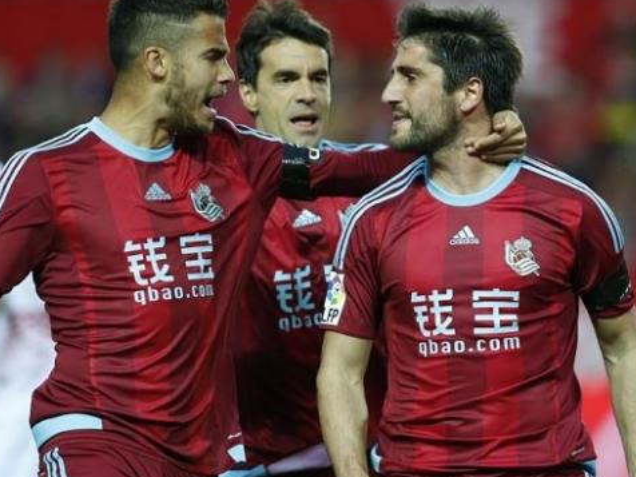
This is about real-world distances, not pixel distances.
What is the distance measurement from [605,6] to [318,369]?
77.7 ft

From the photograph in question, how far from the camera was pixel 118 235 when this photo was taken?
12477 mm

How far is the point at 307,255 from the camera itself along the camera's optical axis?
1477cm

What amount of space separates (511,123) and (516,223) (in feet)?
1.52

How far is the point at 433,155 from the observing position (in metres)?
12.8

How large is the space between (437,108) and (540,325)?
93cm

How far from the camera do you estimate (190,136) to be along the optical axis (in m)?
13.2

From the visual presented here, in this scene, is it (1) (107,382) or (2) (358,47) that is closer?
(1) (107,382)

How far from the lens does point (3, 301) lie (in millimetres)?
17671

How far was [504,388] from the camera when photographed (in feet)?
40.0

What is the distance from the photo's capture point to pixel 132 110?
12854 mm

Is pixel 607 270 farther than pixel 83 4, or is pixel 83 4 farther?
pixel 83 4

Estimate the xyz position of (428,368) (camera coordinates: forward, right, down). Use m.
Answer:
(12.30, 0.36, 0.42)

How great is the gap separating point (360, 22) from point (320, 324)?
2419 centimetres

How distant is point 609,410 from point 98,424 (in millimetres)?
17202

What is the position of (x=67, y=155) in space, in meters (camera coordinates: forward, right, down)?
(12.60, -0.84, -0.28)

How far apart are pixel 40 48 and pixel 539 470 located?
1052 inches

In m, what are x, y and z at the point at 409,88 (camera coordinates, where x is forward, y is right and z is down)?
(12.91, 0.31, -0.51)

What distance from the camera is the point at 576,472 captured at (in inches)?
483

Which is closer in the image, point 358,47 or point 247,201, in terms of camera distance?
point 247,201

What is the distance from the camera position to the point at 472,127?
1289cm
